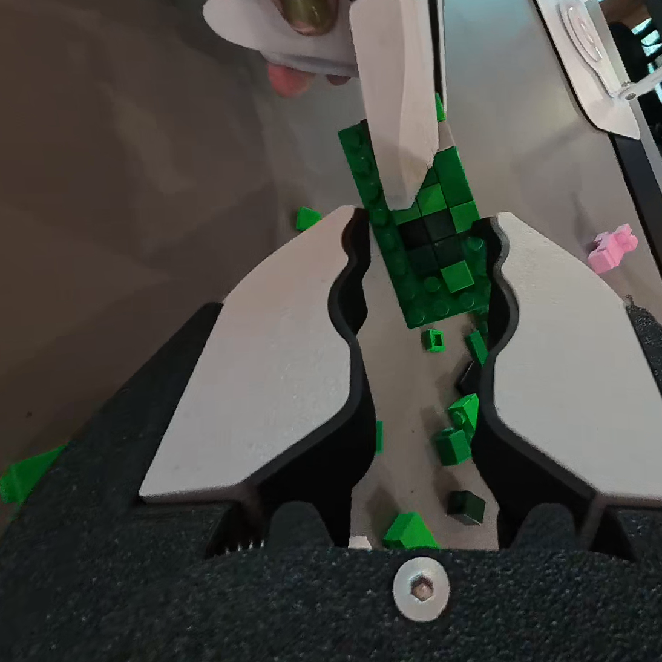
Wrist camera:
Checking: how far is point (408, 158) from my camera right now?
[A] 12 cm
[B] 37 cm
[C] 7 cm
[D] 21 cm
[A]

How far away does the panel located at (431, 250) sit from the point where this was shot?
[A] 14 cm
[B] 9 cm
[A]

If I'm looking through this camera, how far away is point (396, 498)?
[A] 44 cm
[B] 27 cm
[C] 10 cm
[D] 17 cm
[D]

